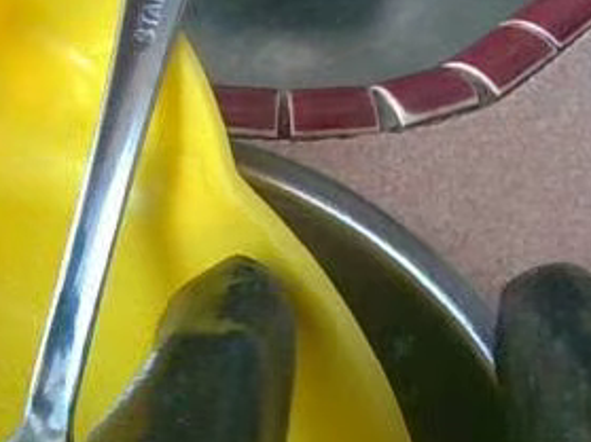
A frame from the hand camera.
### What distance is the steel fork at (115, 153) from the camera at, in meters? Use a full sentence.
The steel fork at (115, 153) appears at a camera distance of 0.113 m.

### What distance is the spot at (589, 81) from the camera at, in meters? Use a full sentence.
The spot at (589, 81) appears at a camera distance of 0.180 m.

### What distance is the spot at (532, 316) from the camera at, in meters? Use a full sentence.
The spot at (532, 316) appears at a camera distance of 0.089 m.

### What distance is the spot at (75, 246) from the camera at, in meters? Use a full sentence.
The spot at (75, 246) appears at a camera distance of 0.114 m.

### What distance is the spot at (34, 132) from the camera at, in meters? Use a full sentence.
The spot at (34, 132) appears at a camera distance of 0.126 m.

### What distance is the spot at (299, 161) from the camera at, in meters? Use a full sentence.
The spot at (299, 161) appears at a camera distance of 0.167 m.

